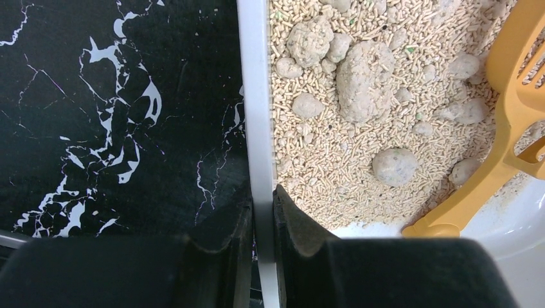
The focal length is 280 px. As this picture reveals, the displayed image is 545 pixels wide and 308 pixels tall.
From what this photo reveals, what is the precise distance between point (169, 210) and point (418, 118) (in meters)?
0.19

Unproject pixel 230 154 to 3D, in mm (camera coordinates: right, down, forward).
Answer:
(-26, -2, 197)

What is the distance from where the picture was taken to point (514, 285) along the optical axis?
0.23 m

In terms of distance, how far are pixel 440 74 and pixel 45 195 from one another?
27.7cm

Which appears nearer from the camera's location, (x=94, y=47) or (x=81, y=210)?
(x=94, y=47)

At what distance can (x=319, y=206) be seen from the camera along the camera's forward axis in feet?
0.66

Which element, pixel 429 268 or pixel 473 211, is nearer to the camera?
pixel 429 268

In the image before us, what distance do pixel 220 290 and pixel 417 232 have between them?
0.21 meters

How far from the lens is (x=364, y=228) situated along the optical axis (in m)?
0.22

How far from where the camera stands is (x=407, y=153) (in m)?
0.19

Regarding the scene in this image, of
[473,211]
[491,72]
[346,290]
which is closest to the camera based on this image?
[346,290]

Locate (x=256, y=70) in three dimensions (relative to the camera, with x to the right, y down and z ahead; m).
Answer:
(-0.004, -0.030, 0.096)

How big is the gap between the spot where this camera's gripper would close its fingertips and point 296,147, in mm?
41

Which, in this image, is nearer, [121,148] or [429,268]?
[429,268]

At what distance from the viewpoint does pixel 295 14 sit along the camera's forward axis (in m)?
0.14

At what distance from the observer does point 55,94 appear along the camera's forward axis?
171 millimetres

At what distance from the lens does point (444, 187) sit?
0.689 feet

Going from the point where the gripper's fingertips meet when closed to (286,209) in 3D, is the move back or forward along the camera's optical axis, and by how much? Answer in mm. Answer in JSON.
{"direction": "back", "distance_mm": 46}

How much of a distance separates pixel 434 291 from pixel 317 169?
15.7cm

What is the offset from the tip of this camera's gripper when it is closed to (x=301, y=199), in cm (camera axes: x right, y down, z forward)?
(2.6, 1.2, 4.5)

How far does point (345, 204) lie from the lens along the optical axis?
0.672ft

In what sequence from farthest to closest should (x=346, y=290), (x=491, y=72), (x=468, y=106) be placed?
1. (x=468, y=106)
2. (x=491, y=72)
3. (x=346, y=290)

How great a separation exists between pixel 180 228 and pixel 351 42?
0.590 feet

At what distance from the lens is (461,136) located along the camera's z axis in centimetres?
18.8

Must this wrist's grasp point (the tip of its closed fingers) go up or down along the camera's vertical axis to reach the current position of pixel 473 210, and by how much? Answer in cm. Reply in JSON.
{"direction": "down", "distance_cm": 2.1}

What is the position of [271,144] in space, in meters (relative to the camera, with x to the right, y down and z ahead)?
(0.002, -0.005, 0.107)

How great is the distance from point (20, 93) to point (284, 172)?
0.17m
